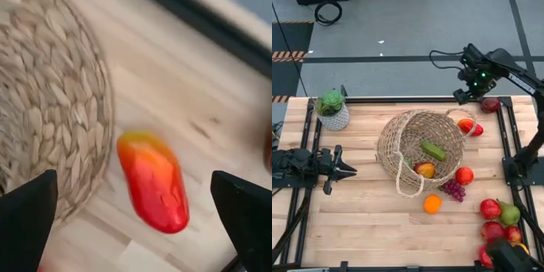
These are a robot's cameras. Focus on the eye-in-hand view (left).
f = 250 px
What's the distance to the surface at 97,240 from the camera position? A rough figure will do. The surface at 97,240 sits about 13 inches away.
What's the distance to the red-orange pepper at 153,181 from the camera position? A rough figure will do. The red-orange pepper at 153,181 sits about 10 inches away.
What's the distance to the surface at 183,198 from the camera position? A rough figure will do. The surface at 183,198 sits about 10 inches away.
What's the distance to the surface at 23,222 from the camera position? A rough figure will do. The surface at 23,222 sits about 3 inches away.
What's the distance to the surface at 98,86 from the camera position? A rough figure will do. The surface at 98,86 sits about 11 inches away.
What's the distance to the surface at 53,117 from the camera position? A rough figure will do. The surface at 53,117 sits about 11 inches away.
